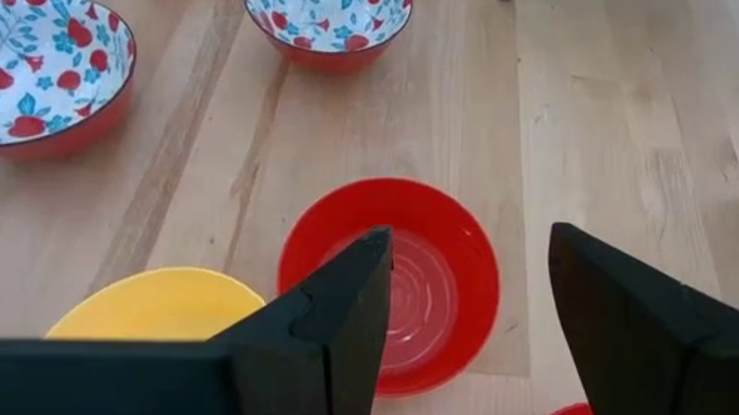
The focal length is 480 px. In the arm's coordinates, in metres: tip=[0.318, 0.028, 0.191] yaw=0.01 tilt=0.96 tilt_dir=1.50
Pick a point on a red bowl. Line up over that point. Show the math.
Red bowl: pixel (442, 311)
Going straight down, the gripper lands at: (401, 378)
Offset right in the picture ≈ 0.025 m
Offset up in the picture ≈ 0.041 m
Picture right, in the arm's axes = (cos(yaw), sin(yaw)) = (cos(0.01), sin(0.01)) = (1.000, 0.010)
Picture up, in the arm's axes = (-sin(yaw), cos(yaw)) = (-0.010, 1.000)
Move = offset right * picture right + offset up * picture up = 0.025 * (1.000, 0.010) + 0.041 * (-0.010, 1.000) = (0.025, 0.041) m
Target = tip + move = (0.318, 0.028) + (0.025, 0.041) = (0.343, 0.069) m
Length of the move = sqrt(0.025^2 + 0.041^2) = 0.048 m
Lined up already (within 0.02 m)? 0.048 >= 0.02, so no
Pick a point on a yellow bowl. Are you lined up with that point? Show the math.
Yellow bowl: pixel (169, 304)
Going straight down, the gripper lands at: (401, 378)
Offset right in the picture ≈ -0.123 m
Offset up in the picture ≈ 0.031 m
Picture right, in the arm's axes = (cos(yaw), sin(yaw)) = (cos(0.01), sin(0.01)) = (1.000, 0.010)
Picture up, in the arm's axes = (-sin(yaw), cos(yaw)) = (-0.010, 1.000)
Move = offset right * picture right + offset up * picture up = -0.123 * (1.000, 0.010) + 0.031 * (-0.010, 1.000) = (-0.123, 0.030) m
Target = tip + move = (0.318, 0.028) + (-0.123, 0.030) = (0.195, 0.058) m
Length of the move = sqrt((-0.123)^2 + 0.030^2) = 0.127 m
Lined up (within 0.02 m)? 0.127 >= 0.02, so no
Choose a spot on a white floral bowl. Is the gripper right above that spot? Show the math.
White floral bowl: pixel (37, 46)
Going straight down, the gripper lands at: (401, 378)
Offset right in the picture ≈ -0.253 m
Offset up in the picture ≈ 0.197 m
Picture right, in the arm's axes = (cos(yaw), sin(yaw)) = (cos(0.01), sin(0.01)) = (1.000, 0.010)
Picture up, in the arm's axes = (-sin(yaw), cos(yaw)) = (-0.010, 1.000)
Move = offset right * picture right + offset up * picture up = -0.253 * (1.000, 0.010) + 0.197 * (-0.010, 1.000) = (-0.255, 0.194) m
Target = tip + move = (0.318, 0.028) + (-0.255, 0.194) = (0.063, 0.222) m
Length of the move = sqrt((-0.255)^2 + 0.194^2) = 0.320 m
Lined up (within 0.02 m)? 0.320 >= 0.02, so no
